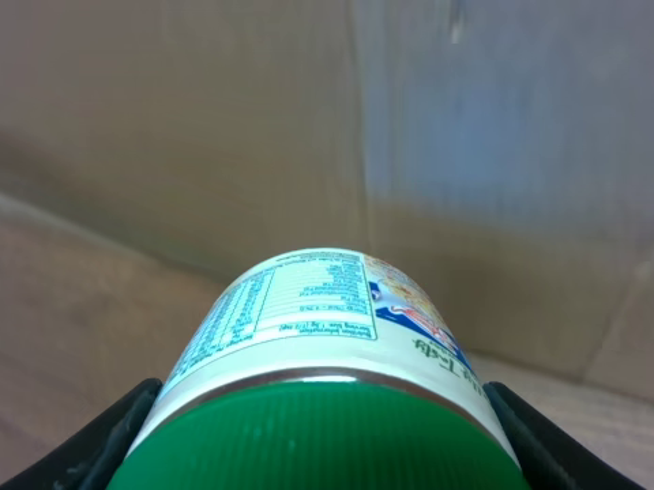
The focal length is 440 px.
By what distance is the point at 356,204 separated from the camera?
0.274 meters

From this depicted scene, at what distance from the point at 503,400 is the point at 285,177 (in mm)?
228

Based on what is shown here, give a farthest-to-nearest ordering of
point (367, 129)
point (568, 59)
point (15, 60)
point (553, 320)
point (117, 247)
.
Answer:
1. point (117, 247)
2. point (15, 60)
3. point (553, 320)
4. point (367, 129)
5. point (568, 59)

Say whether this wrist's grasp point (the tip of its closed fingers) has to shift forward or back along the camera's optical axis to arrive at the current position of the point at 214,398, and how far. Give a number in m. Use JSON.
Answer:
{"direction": "back", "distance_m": 0.026}

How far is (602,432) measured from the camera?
0.264 meters

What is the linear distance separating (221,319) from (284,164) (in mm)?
199

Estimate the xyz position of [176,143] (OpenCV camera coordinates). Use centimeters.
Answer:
(-10.9, -7.4, 32.2)

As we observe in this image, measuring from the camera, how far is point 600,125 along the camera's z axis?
175 millimetres

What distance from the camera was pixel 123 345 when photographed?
1.191 ft

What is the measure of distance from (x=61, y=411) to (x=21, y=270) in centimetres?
19.0

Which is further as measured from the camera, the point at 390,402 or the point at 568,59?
the point at 568,59

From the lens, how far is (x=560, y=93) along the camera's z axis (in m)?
0.174

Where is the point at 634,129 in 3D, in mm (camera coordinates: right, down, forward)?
(121, -45, 170)

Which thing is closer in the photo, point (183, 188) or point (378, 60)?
point (378, 60)

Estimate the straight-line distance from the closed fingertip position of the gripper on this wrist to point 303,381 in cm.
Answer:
3.1

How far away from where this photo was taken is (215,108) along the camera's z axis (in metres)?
0.277

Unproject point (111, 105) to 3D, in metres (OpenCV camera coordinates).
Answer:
(-0.160, -0.104, 0.330)

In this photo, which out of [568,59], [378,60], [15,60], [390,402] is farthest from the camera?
[15,60]

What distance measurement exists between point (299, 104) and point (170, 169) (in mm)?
152

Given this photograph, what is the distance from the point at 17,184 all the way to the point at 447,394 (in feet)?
2.004

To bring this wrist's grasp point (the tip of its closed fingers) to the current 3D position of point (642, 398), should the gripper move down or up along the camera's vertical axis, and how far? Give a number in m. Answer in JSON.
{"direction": "down", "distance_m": 0.061}

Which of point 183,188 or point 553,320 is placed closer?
point 553,320

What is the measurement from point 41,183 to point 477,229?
0.475 metres

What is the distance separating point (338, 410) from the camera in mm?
63

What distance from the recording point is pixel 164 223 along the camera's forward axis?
0.413 meters

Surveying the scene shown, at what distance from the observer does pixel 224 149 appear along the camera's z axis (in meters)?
0.300

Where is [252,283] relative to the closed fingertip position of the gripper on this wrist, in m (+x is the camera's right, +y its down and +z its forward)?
(-0.019, -0.026, 0.007)
